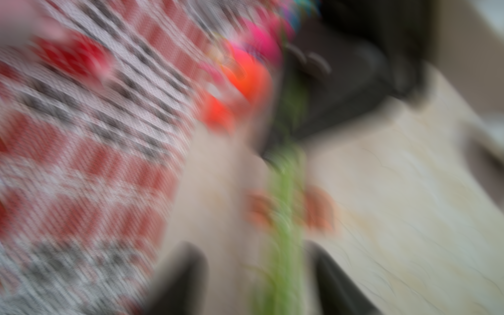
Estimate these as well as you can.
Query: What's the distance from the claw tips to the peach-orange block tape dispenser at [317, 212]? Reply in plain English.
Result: The separation between the fingertips and the peach-orange block tape dispenser at [317, 212] measures 14.3 cm.
